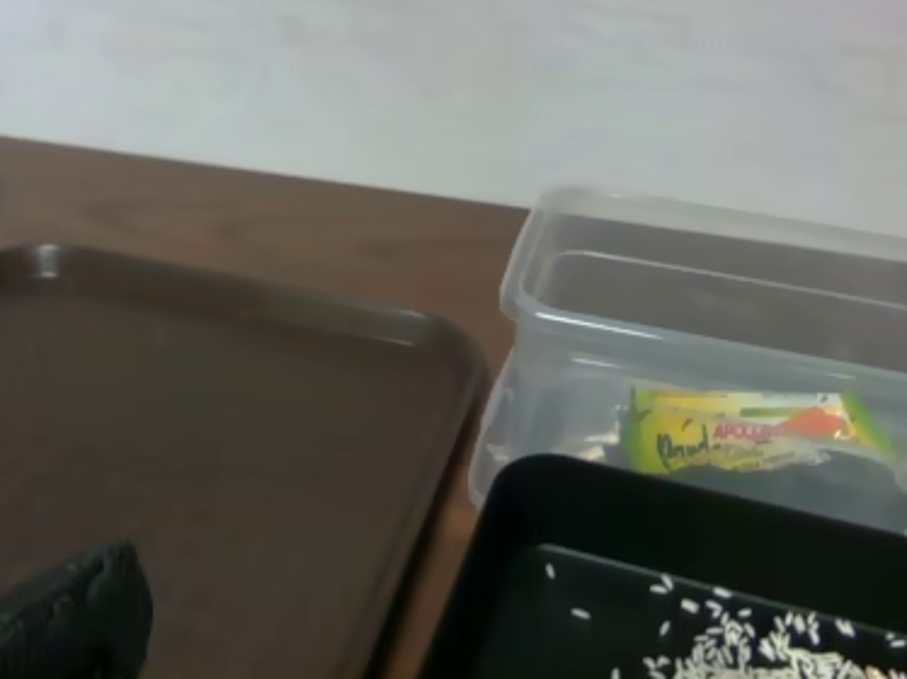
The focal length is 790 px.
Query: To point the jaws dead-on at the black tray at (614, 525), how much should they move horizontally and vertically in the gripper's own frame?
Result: right by 3.7 centimeters / down by 13.3 centimeters
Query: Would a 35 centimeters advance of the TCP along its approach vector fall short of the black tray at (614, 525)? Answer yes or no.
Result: no
